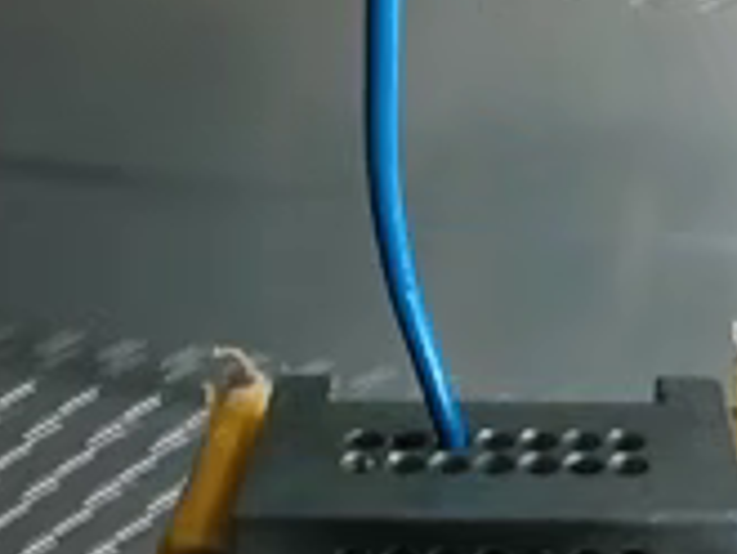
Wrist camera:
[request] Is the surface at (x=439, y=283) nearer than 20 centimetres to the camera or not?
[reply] no
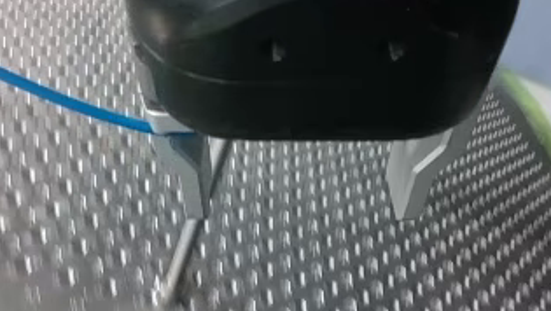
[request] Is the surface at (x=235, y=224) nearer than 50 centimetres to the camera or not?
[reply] yes
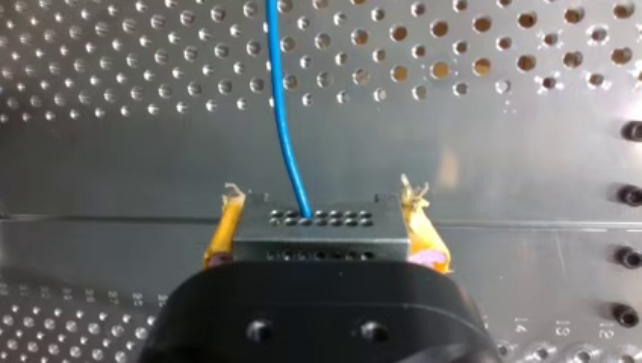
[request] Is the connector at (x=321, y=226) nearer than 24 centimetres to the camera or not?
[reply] yes
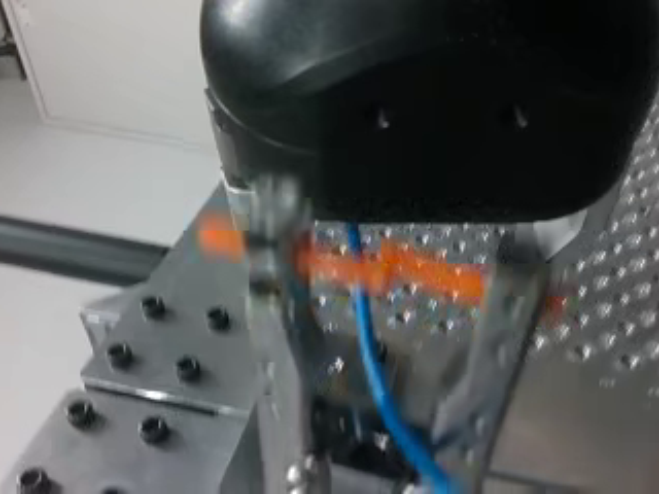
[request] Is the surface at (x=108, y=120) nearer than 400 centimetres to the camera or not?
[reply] yes
